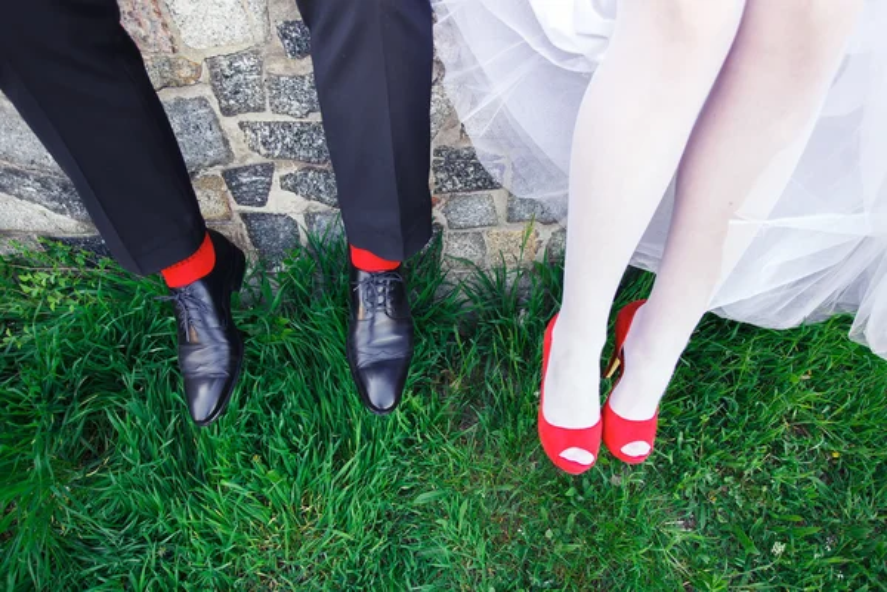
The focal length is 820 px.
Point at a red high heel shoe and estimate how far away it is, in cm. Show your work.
Pixel: (565, 434)
Edge pixels: (549, 323), (577, 474)
Size in the image = sqrt((577 - 549)**2 + (474 - 323)**2) = 154 px
True size ~ 19.9 cm
Depth = focal length * true size / size in the image = 820 * 19.9 / 154 = 106.0 cm
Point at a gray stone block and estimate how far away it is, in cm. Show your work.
Pixel: (287, 139)
Edge pixels: (241, 129), (325, 147)
Size in the image = sqrt((325 - 241)**2 + (147 - 129)**2) = 86 px
True size ~ 12.4 cm
Depth = focal length * true size / size in the image = 820 * 12.4 / 86 = 118.2 cm
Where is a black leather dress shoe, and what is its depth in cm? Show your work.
Pixel: (210, 333)
Edge pixels: (203, 425), (218, 233)
Size in the image = sqrt((218 - 203)**2 + (425 - 233)**2) = 193 px
True size ~ 26.6 cm
Depth = focal length * true size / size in the image = 820 * 26.6 / 193 = 113.0 cm
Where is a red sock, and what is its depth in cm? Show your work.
Pixel: (192, 265)
Edge pixels: (167, 284), (215, 250)
Size in the image = sqrt((215 - 167)**2 + (284 - 250)**2) = 59 px
True size ~ 8.1 cm
Depth = focal length * true size / size in the image = 820 * 8.1 / 59 = 112.6 cm
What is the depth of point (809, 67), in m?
0.800
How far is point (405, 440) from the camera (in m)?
1.166
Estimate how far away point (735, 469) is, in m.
1.154
